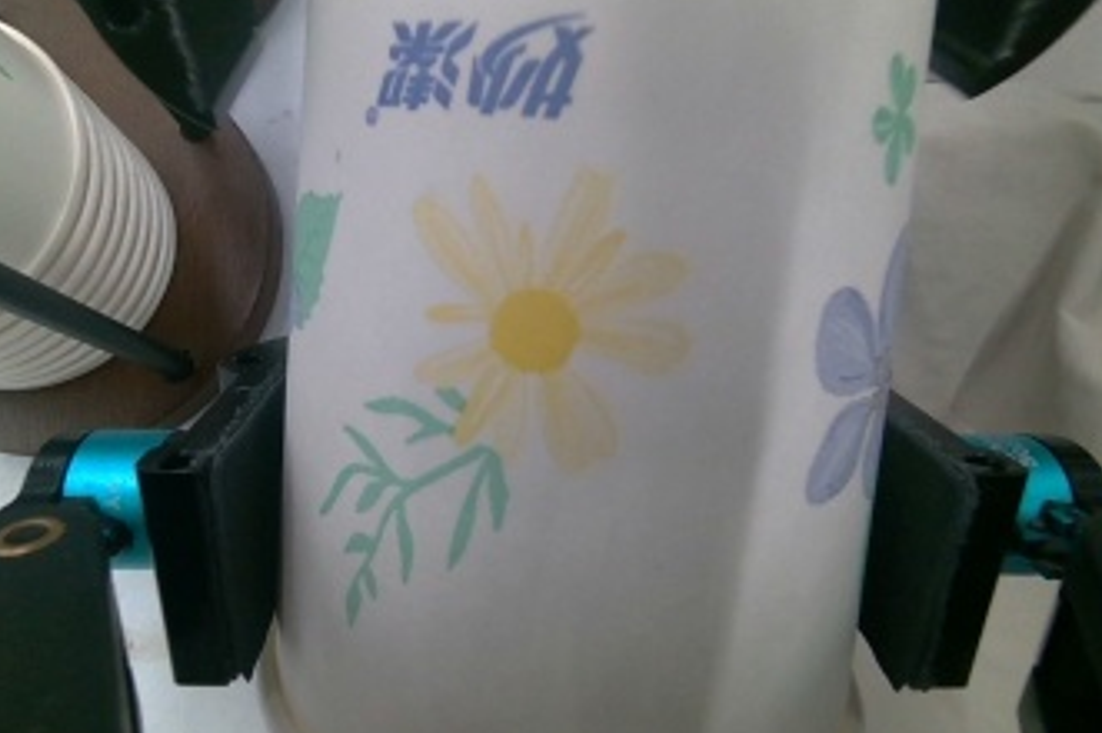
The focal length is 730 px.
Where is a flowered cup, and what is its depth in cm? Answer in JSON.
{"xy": [610, 151], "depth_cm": 4.4}
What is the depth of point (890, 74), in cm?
4.7
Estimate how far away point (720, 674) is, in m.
0.05
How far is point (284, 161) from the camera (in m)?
0.20
